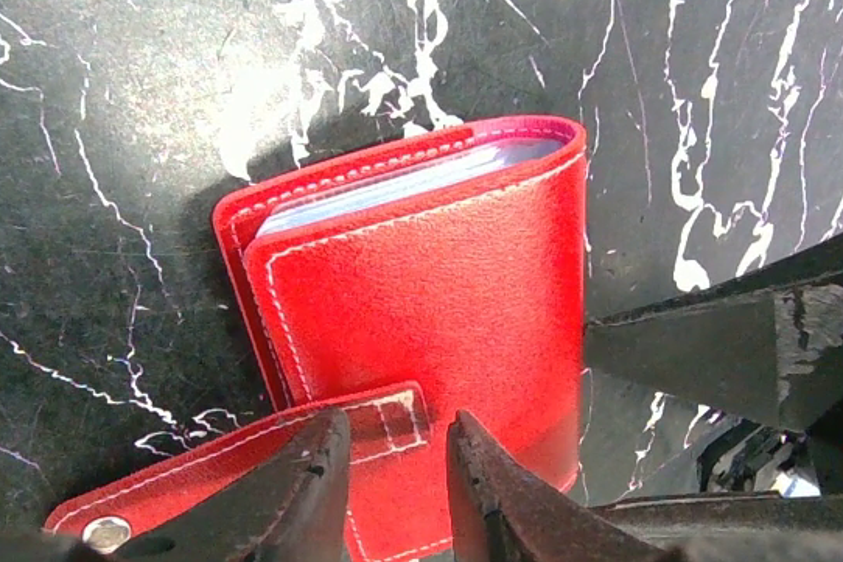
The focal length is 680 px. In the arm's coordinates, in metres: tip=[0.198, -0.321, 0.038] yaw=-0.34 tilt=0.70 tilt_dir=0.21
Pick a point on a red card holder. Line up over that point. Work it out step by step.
Red card holder: pixel (412, 298)
Spot straight below the gripper: (392, 414)
Error right in the picture ≈ 0.003 m
Error up in the picture ≈ 0.030 m
Picture right, in the arm's axes = (cos(yaw), sin(yaw)) = (cos(-0.34), sin(-0.34)) = (0.943, -0.333)
Picture up, in the arm's axes = (-sin(yaw), cos(yaw)) = (0.333, 0.943)
Move = error right × picture right + error up × picture up = 0.003 × (0.943, -0.333) + 0.030 × (0.333, 0.943) = (0.013, 0.027) m
Goal = tip + move = (0.198, -0.321) + (0.013, 0.027) = (0.211, -0.294) m
Length of the move = √(0.013² + 0.027²) = 0.030 m
Lined up before moving (within 0.02 m)? 0.030 ≥ 0.02, so no
